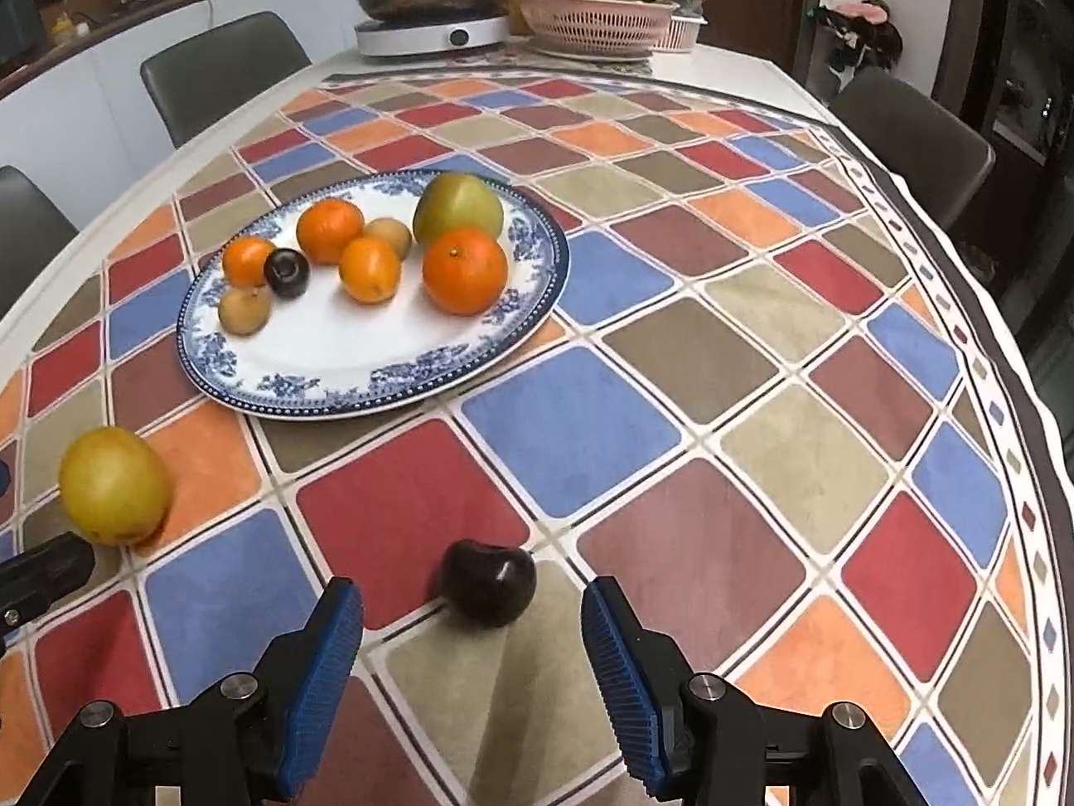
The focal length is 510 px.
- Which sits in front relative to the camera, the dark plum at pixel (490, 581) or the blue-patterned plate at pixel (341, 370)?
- the dark plum
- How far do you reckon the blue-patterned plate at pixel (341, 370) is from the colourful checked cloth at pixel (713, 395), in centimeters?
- 16.6 cm
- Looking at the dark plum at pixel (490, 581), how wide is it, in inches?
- 1.2 in
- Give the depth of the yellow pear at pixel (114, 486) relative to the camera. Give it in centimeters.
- 15.8 cm
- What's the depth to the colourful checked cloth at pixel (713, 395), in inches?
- 8.2 in
